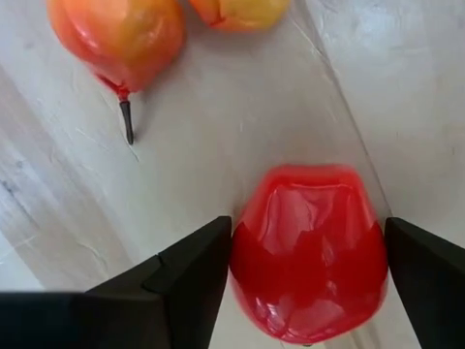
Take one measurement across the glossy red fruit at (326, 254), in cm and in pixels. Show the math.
Real size ≈ 4.8 cm
Edges: (232, 254), (386, 254)
Size in pixels = 386 − 232 = 154 px
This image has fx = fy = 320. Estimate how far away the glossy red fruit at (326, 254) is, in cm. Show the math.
Depth = focal length × real size / size in pixels = 320 × 4.8 / 154 = 10.0 cm
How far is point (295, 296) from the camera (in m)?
0.092
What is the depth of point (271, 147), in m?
0.106
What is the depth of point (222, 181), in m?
0.110
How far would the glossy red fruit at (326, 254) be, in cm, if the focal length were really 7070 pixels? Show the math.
Depth = focal length × real size / size in pixels = 7070 × 4.8 / 154 = 220.4 cm
